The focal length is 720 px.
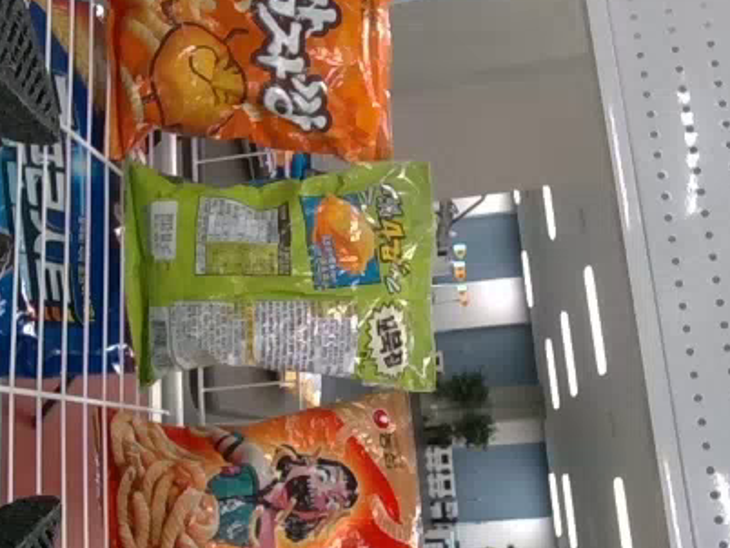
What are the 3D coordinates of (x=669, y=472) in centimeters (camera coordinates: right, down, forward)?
(19.4, 12.8, 45.4)

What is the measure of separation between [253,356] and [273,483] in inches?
3.32

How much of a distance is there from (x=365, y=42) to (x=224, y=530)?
0.362 metres

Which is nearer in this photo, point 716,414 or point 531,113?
point 716,414

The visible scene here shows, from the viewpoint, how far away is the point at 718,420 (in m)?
0.457

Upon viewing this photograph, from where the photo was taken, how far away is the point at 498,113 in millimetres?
1918

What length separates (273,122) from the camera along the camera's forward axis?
52.7cm

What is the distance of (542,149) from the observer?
81.05 inches

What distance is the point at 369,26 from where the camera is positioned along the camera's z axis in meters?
0.550

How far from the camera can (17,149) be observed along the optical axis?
0.476 m

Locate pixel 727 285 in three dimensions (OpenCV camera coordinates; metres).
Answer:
(0.240, 0.008, 0.479)

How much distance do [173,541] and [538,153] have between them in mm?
1843

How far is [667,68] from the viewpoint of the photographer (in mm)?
532

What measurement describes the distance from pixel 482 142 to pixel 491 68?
0.304 meters

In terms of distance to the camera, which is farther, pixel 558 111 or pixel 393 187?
pixel 558 111

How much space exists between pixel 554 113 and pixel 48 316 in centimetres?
166.8

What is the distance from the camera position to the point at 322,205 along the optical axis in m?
0.497

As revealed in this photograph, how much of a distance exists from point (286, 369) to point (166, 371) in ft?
0.272

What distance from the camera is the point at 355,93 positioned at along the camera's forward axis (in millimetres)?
541

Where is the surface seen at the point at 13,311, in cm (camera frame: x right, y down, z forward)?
(-23.1, 2.5, 46.2)

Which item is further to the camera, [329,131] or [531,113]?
[531,113]
